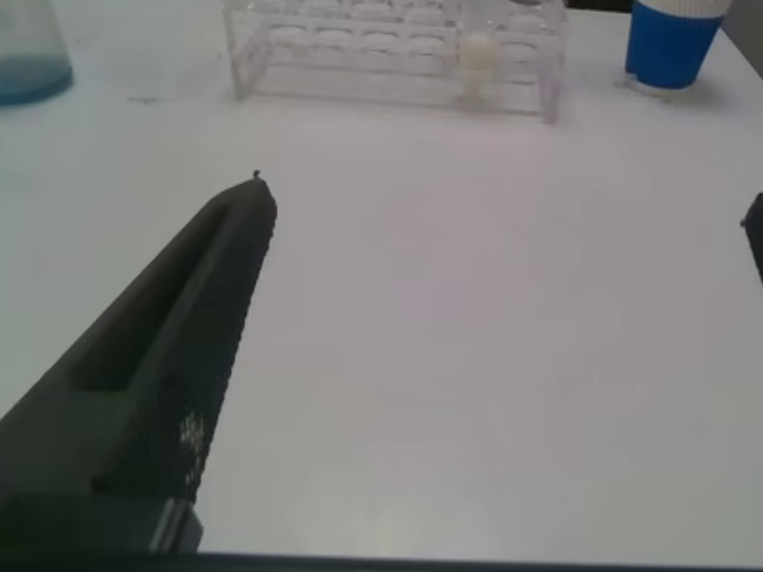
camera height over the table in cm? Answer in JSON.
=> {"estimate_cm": 22.4}
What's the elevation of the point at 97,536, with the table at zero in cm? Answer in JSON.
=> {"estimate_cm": 16.2}
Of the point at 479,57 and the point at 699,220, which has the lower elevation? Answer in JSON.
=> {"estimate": "point at 699,220"}
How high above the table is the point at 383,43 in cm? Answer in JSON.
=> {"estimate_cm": 3.8}
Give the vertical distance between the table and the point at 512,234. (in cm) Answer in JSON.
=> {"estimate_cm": 0.0}
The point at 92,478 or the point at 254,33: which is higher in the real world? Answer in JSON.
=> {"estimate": "point at 92,478"}
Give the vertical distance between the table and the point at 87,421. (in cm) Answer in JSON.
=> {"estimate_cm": 16.0}
